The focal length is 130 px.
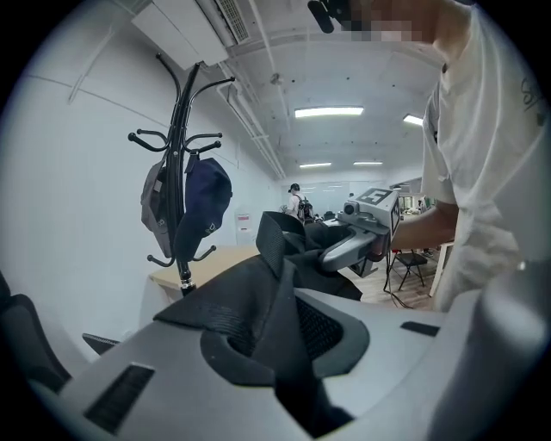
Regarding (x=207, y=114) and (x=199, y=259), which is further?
(x=207, y=114)

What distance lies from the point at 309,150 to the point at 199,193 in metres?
5.542

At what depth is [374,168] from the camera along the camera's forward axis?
15.397ft

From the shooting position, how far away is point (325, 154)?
485.4 centimetres

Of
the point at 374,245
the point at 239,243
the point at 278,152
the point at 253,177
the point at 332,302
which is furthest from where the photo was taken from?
the point at 278,152

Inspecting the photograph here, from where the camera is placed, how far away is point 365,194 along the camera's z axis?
22.5 centimetres

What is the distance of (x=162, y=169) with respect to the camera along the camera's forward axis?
0.283 metres

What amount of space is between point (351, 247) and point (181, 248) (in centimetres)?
34.7

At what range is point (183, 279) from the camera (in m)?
0.306

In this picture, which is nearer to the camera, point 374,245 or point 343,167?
point 374,245

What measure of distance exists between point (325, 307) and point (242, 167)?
10.366ft

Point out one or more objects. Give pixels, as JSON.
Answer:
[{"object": "person", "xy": [297, 204]}, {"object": "folding chair", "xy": [412, 261]}]

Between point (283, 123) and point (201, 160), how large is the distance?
152.52 inches

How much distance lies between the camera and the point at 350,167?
494.0cm

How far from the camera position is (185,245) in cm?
27.2

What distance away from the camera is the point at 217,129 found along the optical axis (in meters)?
1.852

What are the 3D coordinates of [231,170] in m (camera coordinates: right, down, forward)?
(-0.903, -1.004, 2.369)

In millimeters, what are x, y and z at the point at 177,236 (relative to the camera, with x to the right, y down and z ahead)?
(-227, 35, 254)
